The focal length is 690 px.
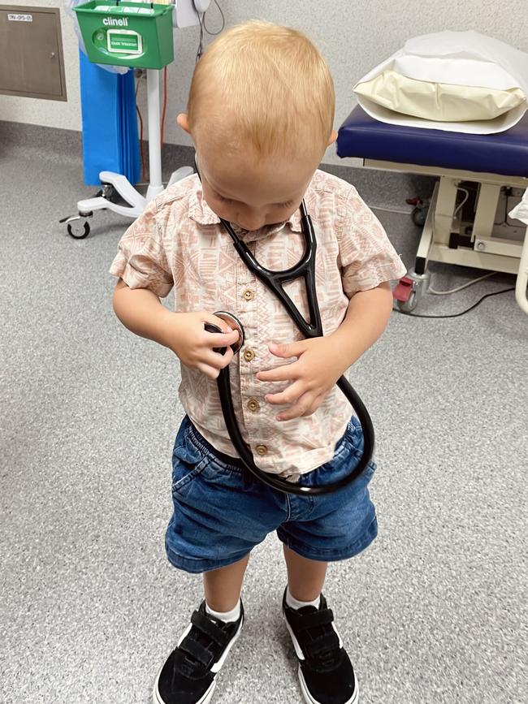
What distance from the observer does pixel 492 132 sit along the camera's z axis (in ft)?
5.57

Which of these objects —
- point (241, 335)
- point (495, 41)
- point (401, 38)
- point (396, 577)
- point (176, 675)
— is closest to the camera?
point (241, 335)

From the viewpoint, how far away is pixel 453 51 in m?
1.77

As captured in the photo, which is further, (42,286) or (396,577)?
(42,286)

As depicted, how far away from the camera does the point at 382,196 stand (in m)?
2.62

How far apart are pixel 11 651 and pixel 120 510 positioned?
0.31 m

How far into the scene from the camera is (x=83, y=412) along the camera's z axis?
4.96ft

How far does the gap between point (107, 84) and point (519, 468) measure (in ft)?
6.40

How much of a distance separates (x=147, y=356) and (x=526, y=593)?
101cm

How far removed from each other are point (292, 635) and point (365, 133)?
1.25 metres

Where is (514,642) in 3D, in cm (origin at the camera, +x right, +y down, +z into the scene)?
(38, 44, 105)

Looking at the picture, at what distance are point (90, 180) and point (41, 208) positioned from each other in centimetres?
22

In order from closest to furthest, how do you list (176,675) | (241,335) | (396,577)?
(241,335)
(176,675)
(396,577)

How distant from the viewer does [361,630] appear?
1065 millimetres

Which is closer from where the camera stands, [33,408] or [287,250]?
[287,250]

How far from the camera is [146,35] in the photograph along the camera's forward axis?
2.10m

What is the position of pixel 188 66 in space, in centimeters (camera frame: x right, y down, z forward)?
(-29, -111, 267)

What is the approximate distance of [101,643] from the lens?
3.38 feet

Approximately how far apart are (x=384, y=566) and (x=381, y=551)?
3 cm

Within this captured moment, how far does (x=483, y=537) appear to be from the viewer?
1226mm

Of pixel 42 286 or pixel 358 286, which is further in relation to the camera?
pixel 42 286

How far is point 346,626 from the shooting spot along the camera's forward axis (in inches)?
42.2

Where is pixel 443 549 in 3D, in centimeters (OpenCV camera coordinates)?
(31, 34, 120)
